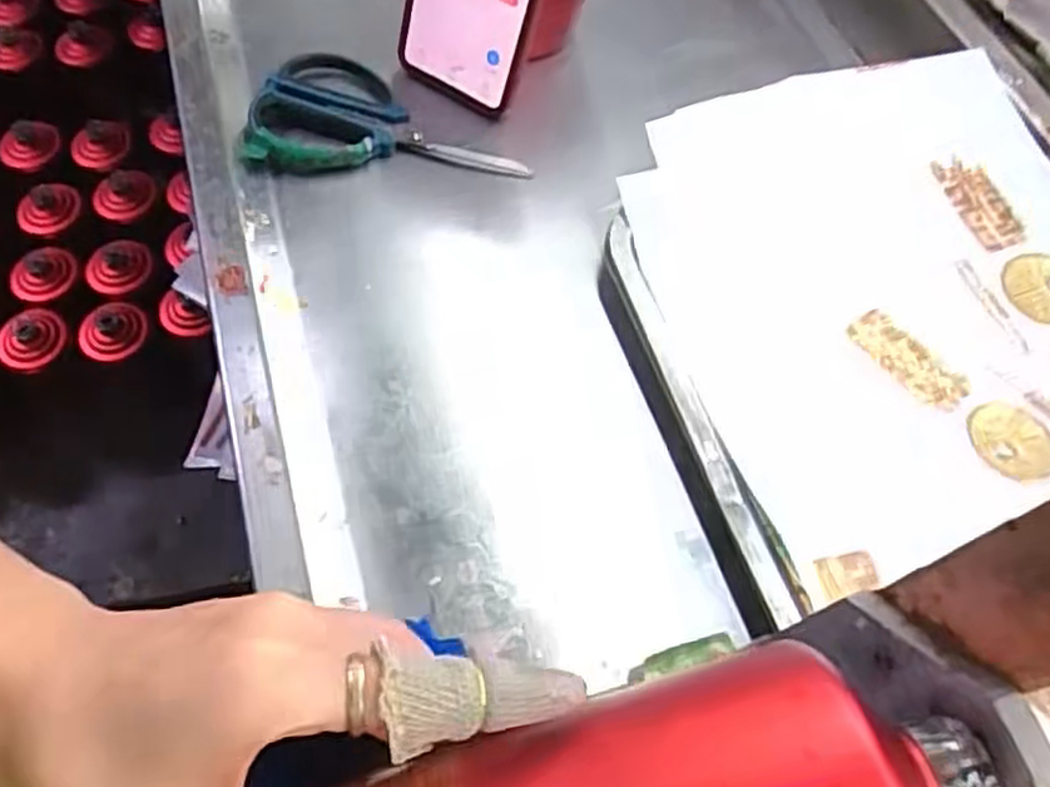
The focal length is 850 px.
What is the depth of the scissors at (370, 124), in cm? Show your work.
Edge pixels: (242, 161), (525, 166)
True size across the view ≈ 16.6 cm
Size in pixels = √((525 - 242)² + (166 - 161)²) = 283 px
Depth = focal length × true size / size in pixels = 850 × 16.6 / 283 = 49.9 cm
